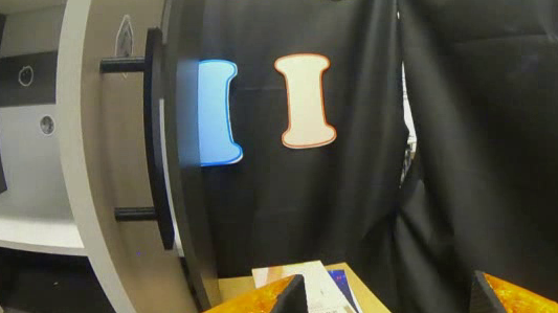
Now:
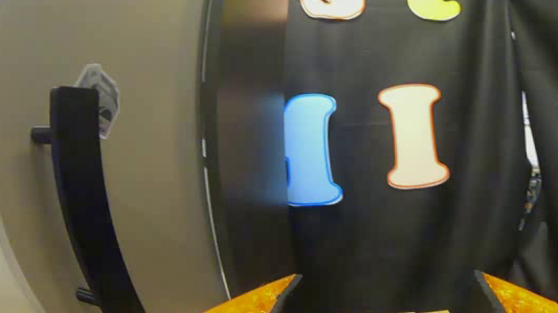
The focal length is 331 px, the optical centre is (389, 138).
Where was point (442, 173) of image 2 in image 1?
[330, 134]
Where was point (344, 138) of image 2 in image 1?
[244, 101]
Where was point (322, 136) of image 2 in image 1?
[225, 99]
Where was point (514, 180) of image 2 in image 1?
[393, 142]
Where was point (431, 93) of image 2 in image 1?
[322, 63]
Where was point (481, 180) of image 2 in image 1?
[364, 141]
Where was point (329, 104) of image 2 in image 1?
[231, 69]
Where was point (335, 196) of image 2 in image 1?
[236, 155]
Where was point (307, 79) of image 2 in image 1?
[212, 45]
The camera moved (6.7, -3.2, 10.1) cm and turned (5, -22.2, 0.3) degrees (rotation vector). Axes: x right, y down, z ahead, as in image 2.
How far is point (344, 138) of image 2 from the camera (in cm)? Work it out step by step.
Match in image 1: (244, 101)
Lens distortion: too large to triangulate
Depth ≈ 88.1 cm
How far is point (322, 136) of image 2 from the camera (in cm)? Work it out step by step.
Match in image 1: (225, 99)
Lens distortion: too large to triangulate
Depth ≈ 82.9 cm
